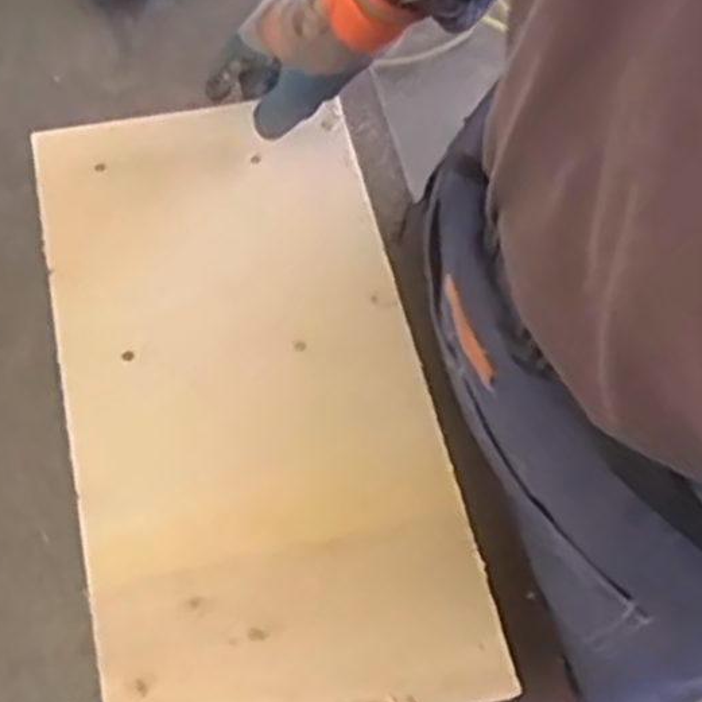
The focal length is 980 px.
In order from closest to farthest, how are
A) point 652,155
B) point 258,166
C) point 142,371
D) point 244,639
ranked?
1. point 652,155
2. point 244,639
3. point 142,371
4. point 258,166

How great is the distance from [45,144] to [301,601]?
369mm

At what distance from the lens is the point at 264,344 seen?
648 mm

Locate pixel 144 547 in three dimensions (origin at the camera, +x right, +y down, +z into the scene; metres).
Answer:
(-0.122, 0.116, 0.581)

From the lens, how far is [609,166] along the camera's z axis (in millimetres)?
350

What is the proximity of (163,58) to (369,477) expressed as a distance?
1.278 ft

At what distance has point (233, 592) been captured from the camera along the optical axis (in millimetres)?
578

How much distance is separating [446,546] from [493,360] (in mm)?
156

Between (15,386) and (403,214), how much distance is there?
0.305m

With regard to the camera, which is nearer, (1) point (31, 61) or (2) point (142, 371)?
(2) point (142, 371)

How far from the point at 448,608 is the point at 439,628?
13 millimetres

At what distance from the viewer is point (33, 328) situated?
65.7 cm

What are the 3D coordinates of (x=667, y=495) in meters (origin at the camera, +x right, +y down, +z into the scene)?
(0.140, 0.063, 0.447)

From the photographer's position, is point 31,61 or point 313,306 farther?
point 31,61

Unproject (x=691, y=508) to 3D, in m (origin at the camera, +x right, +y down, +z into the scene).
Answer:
(0.149, 0.069, 0.444)

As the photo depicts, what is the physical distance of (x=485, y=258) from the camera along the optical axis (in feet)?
1.596

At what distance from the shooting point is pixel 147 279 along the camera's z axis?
66.1 cm

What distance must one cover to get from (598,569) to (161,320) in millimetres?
315

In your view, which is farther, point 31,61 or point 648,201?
point 31,61

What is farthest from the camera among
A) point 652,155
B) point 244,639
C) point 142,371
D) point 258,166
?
point 258,166

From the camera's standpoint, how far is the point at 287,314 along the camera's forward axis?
65.9cm

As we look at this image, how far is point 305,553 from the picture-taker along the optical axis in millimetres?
592

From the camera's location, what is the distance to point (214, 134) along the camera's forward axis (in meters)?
0.719
